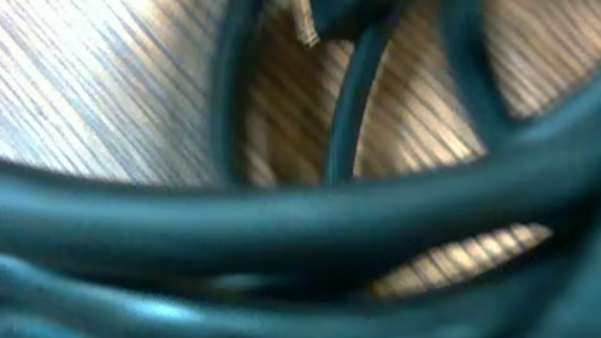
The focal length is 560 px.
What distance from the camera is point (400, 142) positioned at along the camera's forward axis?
0.106 meters

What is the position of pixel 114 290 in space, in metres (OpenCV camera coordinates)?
(-0.016, 0.011, 0.050)

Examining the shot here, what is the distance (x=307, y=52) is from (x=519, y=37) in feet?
0.136

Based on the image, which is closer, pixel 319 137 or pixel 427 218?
pixel 427 218

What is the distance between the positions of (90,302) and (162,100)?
74 mm

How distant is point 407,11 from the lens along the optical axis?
0.111 m

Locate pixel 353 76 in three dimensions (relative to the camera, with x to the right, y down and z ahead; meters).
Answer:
(0.010, -0.017, 0.106)

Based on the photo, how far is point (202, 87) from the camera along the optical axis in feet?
0.386

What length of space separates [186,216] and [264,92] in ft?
0.235

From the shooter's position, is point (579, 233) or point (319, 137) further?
point (319, 137)

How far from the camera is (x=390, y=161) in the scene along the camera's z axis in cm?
10.6

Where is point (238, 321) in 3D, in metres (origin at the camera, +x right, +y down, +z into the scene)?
(-0.005, 0.014, 0.049)

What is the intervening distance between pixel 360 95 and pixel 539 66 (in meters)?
0.034

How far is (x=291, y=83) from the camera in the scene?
0.372 ft

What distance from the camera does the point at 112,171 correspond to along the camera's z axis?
0.117 m

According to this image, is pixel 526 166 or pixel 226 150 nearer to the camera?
pixel 526 166

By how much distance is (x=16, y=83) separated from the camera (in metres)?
0.127

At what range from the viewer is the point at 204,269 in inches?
1.83

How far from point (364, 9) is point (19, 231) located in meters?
0.073

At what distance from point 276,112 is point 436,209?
70mm

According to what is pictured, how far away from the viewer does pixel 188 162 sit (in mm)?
114
